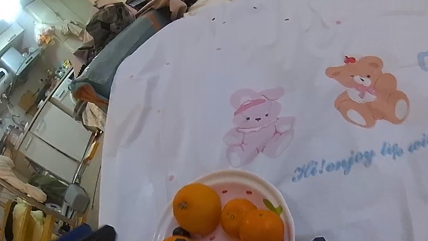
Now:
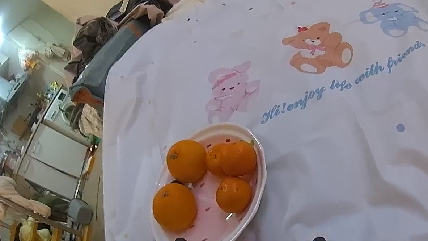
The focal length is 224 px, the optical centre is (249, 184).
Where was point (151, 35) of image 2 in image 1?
[169, 30]
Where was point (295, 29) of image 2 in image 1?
[342, 57]
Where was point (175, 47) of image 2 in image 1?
[195, 49]
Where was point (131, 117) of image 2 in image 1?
[136, 127]
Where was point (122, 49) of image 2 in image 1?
[136, 42]
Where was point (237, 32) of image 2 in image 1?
[269, 45]
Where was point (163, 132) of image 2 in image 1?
[171, 157]
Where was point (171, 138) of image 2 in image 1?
[180, 167]
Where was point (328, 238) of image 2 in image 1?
out of view
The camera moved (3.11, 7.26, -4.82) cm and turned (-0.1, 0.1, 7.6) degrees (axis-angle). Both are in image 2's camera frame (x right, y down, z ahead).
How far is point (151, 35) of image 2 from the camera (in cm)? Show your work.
In image 1: (169, 30)
Lens distortion: too large to triangulate
Depth ≈ 60.4 cm
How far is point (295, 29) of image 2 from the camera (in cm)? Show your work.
In image 1: (342, 57)
Lens distortion: too large to triangulate
Depth ≈ 34.0 cm
